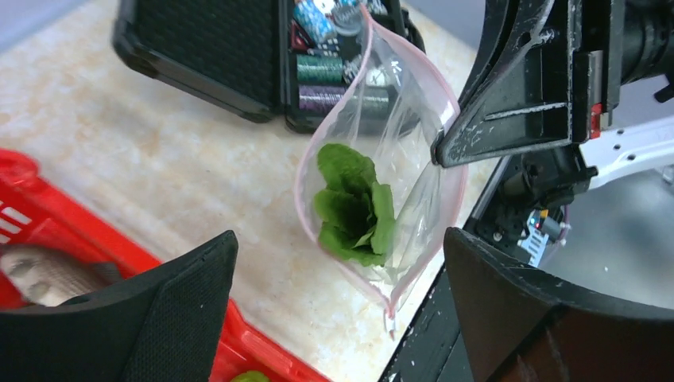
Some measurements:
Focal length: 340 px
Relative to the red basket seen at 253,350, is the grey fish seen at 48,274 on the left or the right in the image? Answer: left
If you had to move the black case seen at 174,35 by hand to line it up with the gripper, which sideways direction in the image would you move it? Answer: right
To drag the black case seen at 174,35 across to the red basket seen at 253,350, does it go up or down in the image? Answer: down
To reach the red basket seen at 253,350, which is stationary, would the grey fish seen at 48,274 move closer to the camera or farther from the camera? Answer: closer
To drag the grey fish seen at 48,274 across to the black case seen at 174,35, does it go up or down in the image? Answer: up
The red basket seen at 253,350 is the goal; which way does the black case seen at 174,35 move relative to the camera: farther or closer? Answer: closer
